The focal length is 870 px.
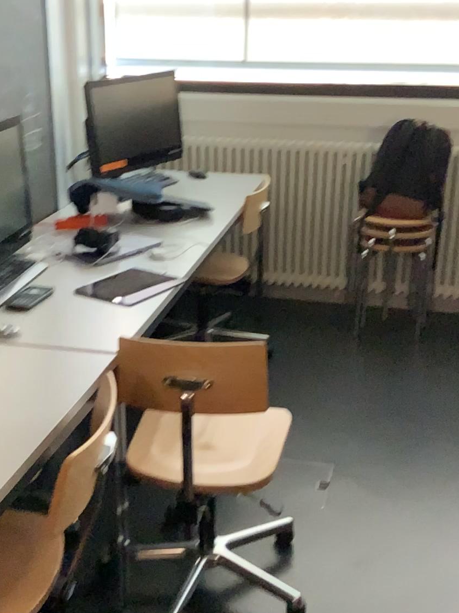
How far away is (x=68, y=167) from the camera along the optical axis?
350 centimetres

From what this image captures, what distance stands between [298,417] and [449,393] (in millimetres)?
666

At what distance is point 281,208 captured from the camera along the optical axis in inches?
175

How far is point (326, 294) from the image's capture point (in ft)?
14.8

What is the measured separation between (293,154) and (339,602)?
2.56 m

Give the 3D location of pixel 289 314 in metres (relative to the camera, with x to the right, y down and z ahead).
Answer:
(0.31, 0.04, 4.44)

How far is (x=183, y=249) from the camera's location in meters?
2.88

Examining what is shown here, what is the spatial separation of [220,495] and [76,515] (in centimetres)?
45

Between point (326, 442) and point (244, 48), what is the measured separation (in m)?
2.25

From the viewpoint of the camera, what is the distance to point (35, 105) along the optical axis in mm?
3135

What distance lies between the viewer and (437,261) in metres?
4.41

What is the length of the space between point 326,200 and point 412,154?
0.53 m

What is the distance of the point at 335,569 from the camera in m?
2.47

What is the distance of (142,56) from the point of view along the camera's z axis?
14.6 feet

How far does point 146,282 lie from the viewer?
8.44ft

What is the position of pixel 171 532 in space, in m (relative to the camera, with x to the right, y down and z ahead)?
(-0.18, 0.68, 2.60)

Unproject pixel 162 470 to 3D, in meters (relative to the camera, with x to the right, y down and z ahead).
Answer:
(-0.17, 0.42, 2.22)
